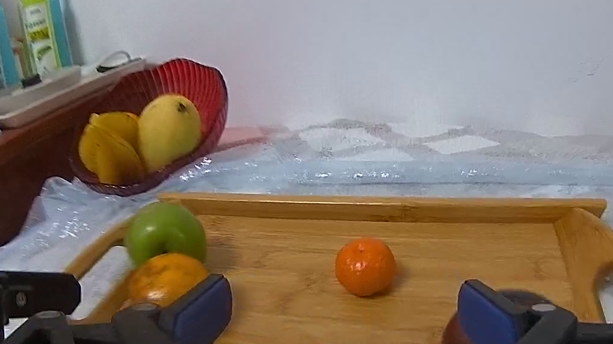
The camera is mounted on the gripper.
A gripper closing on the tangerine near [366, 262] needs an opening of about 3.7 cm.
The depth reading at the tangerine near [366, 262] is 26.0 cm.
